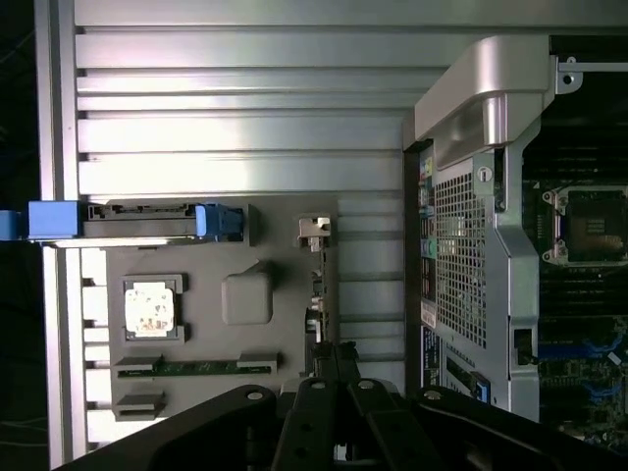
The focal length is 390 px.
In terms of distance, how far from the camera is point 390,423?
0.281 feet

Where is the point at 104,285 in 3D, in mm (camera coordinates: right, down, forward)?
(-203, 44, 373)

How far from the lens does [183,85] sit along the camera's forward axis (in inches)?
14.36

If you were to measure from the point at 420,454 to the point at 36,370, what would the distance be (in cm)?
148.0

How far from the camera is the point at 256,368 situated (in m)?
0.346

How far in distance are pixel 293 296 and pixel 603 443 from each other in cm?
32.8

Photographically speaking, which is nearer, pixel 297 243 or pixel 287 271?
pixel 297 243

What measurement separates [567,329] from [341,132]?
0.282m

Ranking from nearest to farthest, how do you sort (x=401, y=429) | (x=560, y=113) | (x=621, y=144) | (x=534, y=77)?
(x=401, y=429) < (x=534, y=77) < (x=560, y=113) < (x=621, y=144)

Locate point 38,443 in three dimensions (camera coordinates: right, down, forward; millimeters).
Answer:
(-865, 640, 1206)

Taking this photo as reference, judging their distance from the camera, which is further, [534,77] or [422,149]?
[422,149]

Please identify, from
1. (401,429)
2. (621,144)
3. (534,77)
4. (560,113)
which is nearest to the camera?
(401,429)

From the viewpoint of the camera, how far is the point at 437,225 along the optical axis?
315 mm

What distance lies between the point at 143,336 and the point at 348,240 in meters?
0.209

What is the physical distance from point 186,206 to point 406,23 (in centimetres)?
28.9

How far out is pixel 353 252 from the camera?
374 millimetres

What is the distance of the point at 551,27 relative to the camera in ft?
1.202

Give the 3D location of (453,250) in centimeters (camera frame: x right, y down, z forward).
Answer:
(10.2, 0.8, 28.1)

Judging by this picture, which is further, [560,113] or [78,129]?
[78,129]

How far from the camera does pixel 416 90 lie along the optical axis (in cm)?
37.0

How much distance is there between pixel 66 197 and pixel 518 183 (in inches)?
15.02

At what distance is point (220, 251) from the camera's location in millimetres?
365

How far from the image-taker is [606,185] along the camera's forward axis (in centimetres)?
35.8
